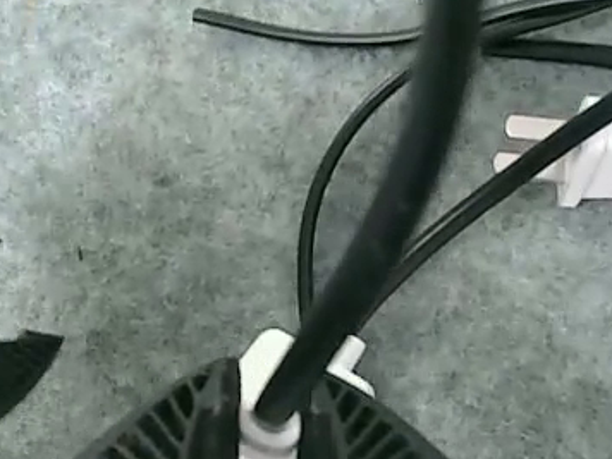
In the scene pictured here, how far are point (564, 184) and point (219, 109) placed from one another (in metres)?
0.086

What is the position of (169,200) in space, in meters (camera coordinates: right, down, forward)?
(-0.034, -0.007, 0.195)

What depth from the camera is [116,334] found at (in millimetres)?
188

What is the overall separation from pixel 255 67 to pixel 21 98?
63 mm

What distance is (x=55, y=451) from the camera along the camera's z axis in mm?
183

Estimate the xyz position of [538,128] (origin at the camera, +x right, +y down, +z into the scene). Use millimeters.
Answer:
(51, -22, 169)

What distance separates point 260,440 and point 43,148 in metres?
0.115

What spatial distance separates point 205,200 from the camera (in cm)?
19.3

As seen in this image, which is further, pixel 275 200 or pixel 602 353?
pixel 275 200

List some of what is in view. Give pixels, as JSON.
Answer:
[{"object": "black cable", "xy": [434, 112]}]

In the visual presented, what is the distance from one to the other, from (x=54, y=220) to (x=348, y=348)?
8.3cm

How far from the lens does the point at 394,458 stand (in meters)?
0.103

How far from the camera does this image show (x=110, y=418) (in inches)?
7.20

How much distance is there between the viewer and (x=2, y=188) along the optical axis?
0.203 meters

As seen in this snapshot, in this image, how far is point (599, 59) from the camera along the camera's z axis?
0.183 metres

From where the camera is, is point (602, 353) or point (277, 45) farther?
point (277, 45)

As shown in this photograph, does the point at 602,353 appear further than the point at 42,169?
No

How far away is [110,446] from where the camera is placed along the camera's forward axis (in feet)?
0.332
